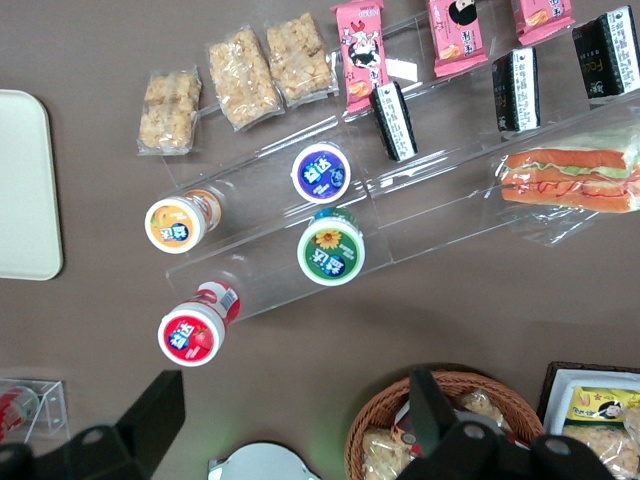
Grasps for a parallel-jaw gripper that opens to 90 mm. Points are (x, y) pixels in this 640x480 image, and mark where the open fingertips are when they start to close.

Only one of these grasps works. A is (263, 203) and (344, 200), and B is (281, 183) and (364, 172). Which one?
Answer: B

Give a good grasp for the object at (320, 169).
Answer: [[285, 176], [358, 167]]

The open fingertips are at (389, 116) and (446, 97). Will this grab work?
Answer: No

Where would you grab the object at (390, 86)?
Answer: [[367, 133], [415, 115]]

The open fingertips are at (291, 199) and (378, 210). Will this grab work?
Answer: No

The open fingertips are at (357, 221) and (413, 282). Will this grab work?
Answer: No

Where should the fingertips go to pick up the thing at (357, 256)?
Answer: [[289, 241], [374, 248]]

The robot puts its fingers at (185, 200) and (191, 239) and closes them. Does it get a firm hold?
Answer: No

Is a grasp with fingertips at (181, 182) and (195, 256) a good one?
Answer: Yes

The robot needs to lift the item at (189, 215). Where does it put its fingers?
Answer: [[166, 188], [201, 253]]

